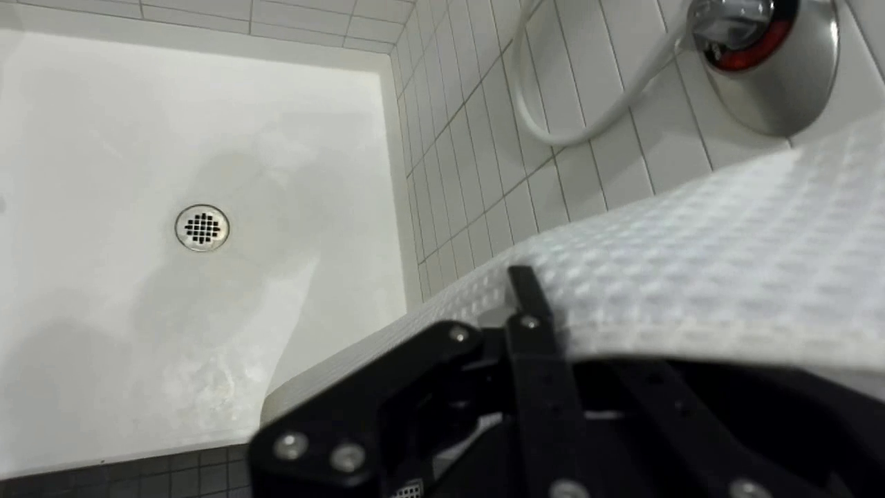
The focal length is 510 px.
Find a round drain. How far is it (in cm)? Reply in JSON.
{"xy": [201, 227], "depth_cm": 121.8}
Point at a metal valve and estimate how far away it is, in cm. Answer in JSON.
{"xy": [781, 90], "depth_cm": 46.1}
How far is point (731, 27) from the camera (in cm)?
45.0
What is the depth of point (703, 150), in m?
0.57
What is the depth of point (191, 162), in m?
1.26
